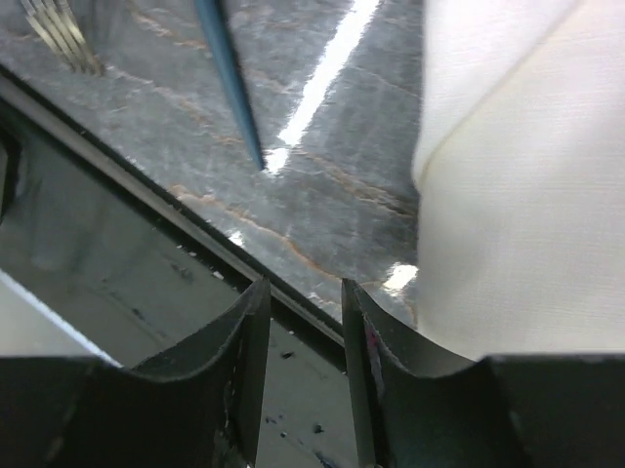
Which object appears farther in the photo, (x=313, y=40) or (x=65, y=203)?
(x=65, y=203)

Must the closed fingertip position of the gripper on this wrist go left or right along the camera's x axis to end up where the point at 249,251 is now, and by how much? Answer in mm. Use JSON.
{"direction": "left", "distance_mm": 28}

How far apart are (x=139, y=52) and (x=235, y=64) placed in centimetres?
4.8

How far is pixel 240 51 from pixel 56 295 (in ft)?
0.67

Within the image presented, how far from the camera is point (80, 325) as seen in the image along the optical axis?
253mm

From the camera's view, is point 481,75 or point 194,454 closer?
point 194,454

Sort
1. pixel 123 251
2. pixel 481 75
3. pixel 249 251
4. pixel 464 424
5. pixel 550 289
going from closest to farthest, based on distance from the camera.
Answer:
pixel 464 424, pixel 481 75, pixel 550 289, pixel 249 251, pixel 123 251

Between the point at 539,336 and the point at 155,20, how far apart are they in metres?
0.20

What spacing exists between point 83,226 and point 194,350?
0.17m

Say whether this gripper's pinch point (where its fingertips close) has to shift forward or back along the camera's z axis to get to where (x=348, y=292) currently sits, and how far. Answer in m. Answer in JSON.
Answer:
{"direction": "back", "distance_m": 0.021}

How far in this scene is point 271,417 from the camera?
0.22 m

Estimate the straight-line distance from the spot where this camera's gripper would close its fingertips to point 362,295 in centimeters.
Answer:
3.2

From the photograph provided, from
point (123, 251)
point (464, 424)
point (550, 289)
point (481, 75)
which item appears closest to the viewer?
point (464, 424)

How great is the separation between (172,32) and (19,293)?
22.1 cm

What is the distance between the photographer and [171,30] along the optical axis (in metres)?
0.15

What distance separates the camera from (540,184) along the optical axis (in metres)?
0.13

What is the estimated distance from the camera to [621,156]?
120mm

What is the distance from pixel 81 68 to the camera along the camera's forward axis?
178 millimetres

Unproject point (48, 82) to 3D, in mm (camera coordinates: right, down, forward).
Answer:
(-130, -76, 188)

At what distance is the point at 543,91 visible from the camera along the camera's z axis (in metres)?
0.12

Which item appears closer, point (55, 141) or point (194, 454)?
point (194, 454)

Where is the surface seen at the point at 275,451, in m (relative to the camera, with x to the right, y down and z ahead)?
(-0.022, 0.135, 0.236)

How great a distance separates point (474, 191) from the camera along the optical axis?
14.0cm

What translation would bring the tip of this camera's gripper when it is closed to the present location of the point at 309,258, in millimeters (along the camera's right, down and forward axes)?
(1, -10, 27)

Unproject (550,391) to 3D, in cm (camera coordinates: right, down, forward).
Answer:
(2.1, 1.3, 3.2)

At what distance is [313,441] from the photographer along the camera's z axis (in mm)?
221
